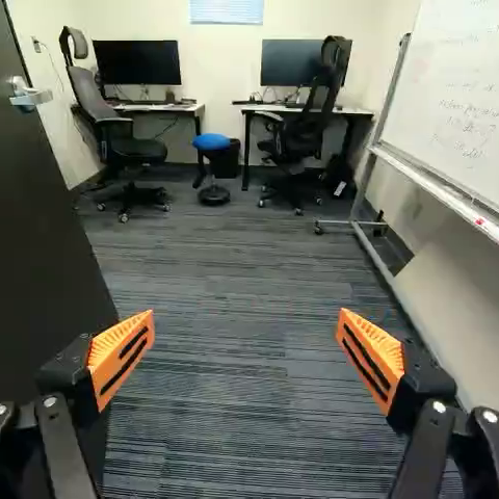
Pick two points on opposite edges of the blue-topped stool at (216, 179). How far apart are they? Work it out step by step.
Actual span ≈ 61.3 cm
Endpoints: (216, 134), (216, 205)
Span in pixels = 205 − 134 = 71 px
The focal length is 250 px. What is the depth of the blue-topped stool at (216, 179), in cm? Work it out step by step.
Distance = focal length × actual span / span in pixels = 250 × 61.3 / 71 = 215.8 cm
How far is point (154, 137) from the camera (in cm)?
302.5
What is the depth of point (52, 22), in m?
2.089
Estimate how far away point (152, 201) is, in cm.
246.2
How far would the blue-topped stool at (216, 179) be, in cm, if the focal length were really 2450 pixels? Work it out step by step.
Distance = focal length × actual span / span in pixels = 2450 × 61.3 / 71 = 2115.3 cm
